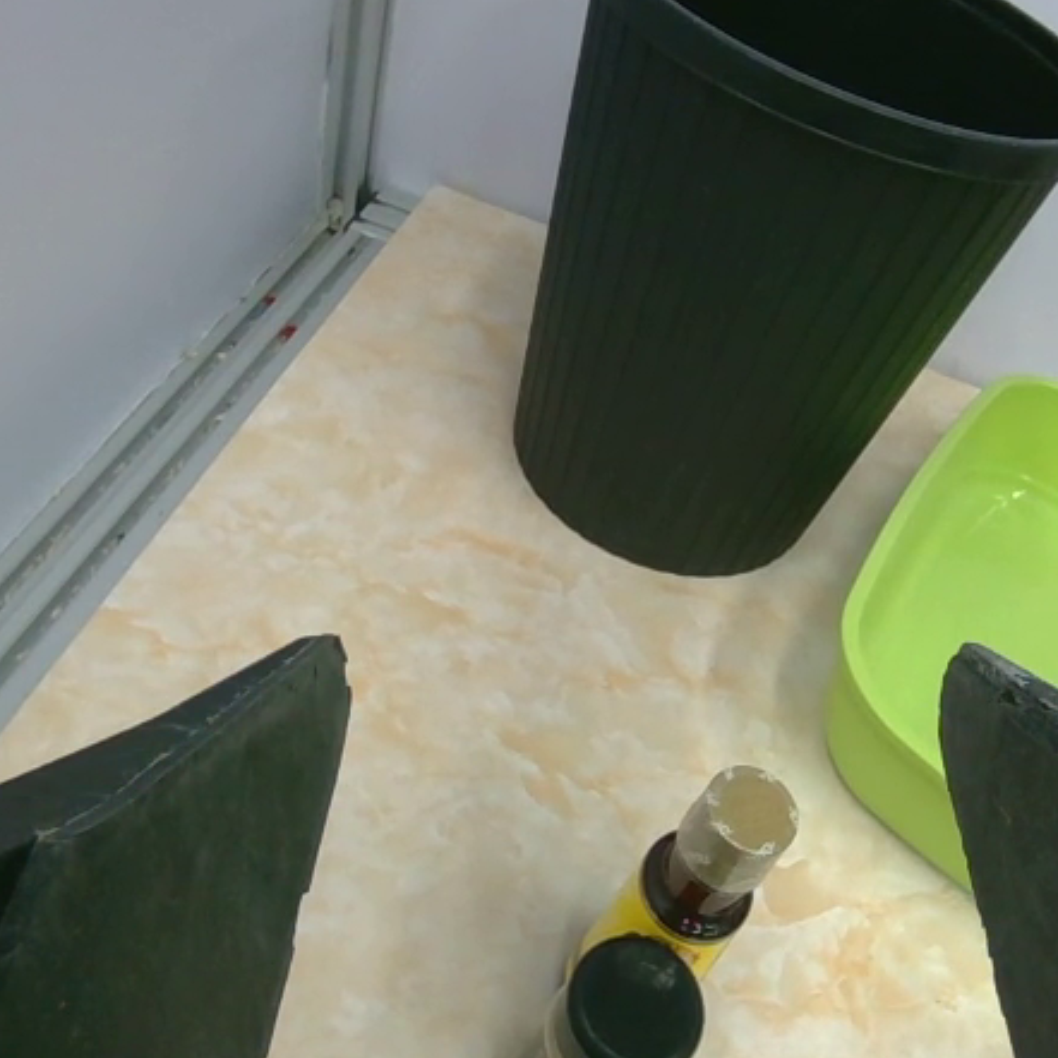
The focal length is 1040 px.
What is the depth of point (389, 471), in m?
0.55
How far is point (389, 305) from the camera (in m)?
0.65
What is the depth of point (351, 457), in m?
0.55
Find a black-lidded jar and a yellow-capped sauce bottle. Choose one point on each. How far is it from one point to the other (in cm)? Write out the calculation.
Black-lidded jar: pixel (620, 1037), depth ≈ 28.4 cm
Yellow-capped sauce bottle: pixel (682, 900), depth ≈ 30.7 cm
Gap across the image ≈ 3.5 cm
Depth gap = 30.7 − 28.4 = 2.3 cm
Straight-line distance = √(gap across the image² + depth gap²) = √(3.5² + 2.3²) = 4.2 cm
